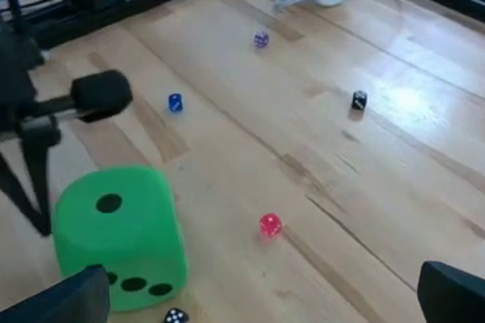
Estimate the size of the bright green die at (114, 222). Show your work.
Real size: about 10.3 cm
Edge pixels: (103, 170), (133, 309)
Size in pixels = sqrt((133 - 103)^2 + (309 - 170)^2) = 142 px
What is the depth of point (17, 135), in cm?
30.2
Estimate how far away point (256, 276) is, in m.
0.33
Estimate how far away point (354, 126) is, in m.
0.43
